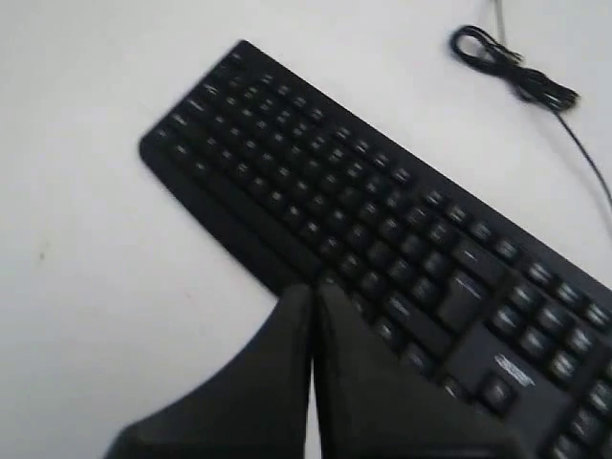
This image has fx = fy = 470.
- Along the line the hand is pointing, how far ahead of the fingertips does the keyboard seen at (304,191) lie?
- 23.6 cm
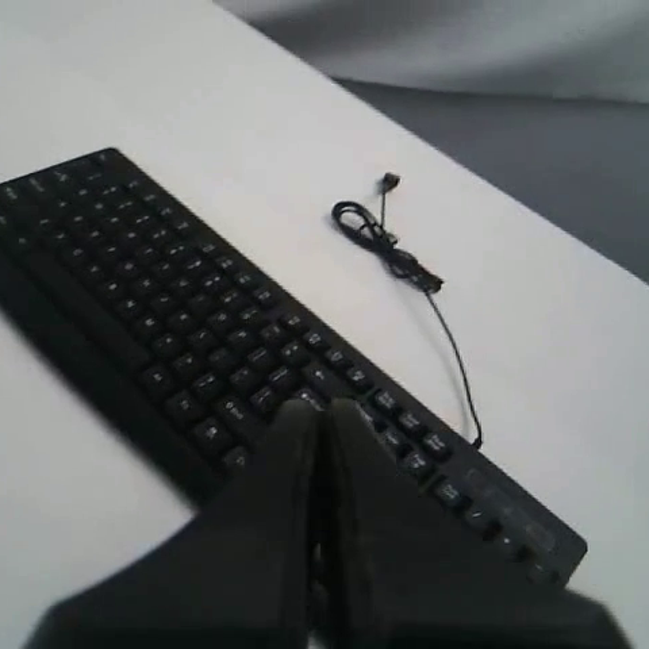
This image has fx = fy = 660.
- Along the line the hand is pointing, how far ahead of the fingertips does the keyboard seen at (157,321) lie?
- 28.1 cm
